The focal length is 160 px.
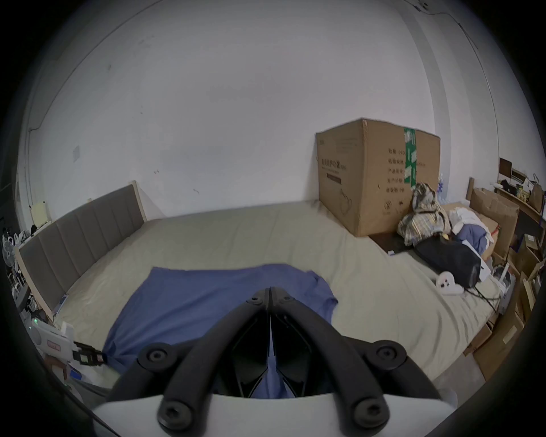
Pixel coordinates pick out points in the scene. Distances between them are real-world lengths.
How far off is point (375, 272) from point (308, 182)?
84.8 centimetres

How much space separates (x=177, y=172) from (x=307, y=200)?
1034 millimetres

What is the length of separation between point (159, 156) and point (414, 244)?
1.654m

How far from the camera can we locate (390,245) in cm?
54.9

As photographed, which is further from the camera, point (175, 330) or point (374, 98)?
point (374, 98)

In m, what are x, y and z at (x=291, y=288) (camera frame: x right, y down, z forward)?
(0.051, 0.187, 0.411)

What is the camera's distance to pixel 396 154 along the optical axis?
501 millimetres

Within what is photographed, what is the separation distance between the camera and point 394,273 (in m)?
0.409

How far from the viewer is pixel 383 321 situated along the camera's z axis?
0.278 m

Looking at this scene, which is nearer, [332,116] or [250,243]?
[250,243]

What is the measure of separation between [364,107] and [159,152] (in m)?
1.643

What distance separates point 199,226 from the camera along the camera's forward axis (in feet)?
3.033

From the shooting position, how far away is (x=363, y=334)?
264 mm

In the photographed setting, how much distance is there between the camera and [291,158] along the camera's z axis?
1086 millimetres

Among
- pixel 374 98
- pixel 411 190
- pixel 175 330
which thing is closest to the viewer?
pixel 175 330

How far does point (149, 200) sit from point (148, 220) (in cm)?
19.0

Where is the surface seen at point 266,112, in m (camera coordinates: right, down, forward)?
(-0.043, -0.726, 0.950)

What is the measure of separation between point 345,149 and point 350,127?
116mm

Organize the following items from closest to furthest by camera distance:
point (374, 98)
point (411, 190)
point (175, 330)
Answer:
point (175, 330) → point (411, 190) → point (374, 98)

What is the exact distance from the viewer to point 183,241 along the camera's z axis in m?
0.755

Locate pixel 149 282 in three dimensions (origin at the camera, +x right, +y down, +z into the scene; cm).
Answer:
(-46.6, 23.9, 46.0)

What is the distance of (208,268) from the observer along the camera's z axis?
1.768 ft
